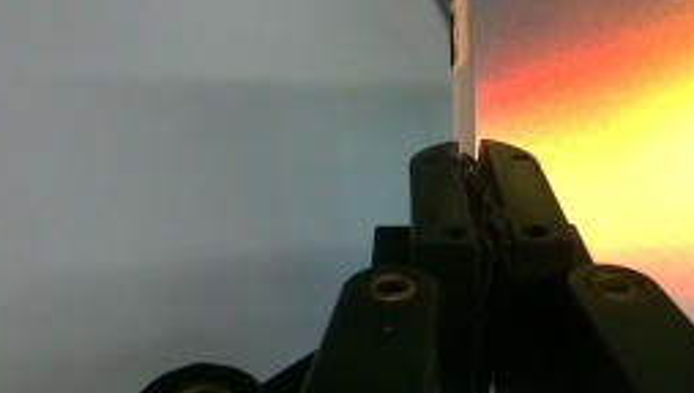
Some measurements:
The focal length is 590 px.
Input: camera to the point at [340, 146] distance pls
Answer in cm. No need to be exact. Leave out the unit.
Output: 22
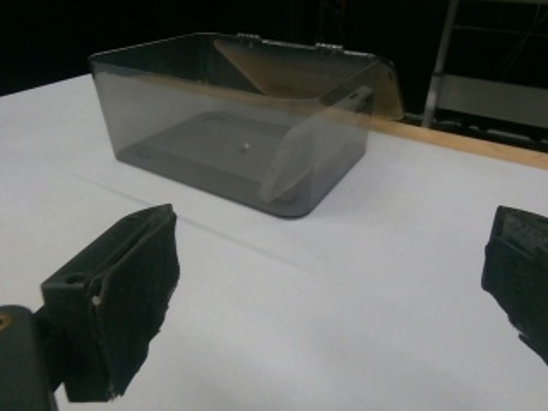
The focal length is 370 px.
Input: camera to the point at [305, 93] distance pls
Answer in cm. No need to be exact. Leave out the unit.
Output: 42
